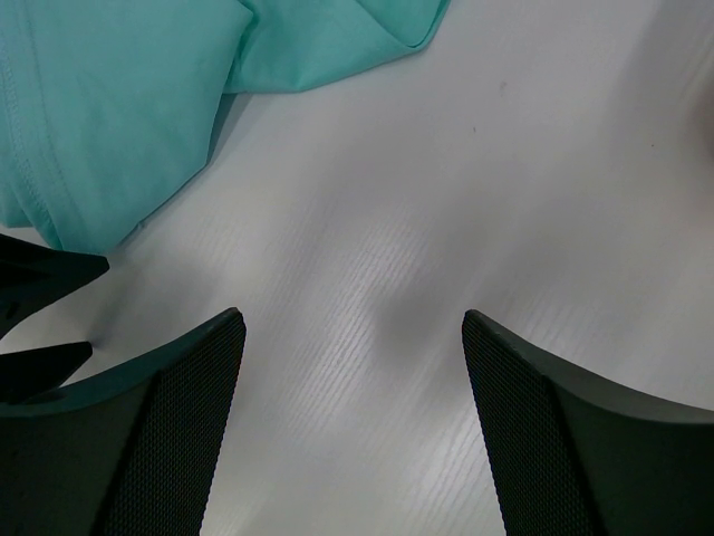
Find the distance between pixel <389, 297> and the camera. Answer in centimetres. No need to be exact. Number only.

26

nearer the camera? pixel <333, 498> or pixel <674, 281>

pixel <674, 281>

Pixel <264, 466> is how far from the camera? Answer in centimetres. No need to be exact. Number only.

27

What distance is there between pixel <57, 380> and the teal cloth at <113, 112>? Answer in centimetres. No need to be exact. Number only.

17

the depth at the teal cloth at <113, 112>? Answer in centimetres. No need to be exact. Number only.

25

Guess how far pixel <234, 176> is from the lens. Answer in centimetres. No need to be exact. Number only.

28

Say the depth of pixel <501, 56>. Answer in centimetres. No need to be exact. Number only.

25

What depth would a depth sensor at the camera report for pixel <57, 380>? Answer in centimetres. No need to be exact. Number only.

28

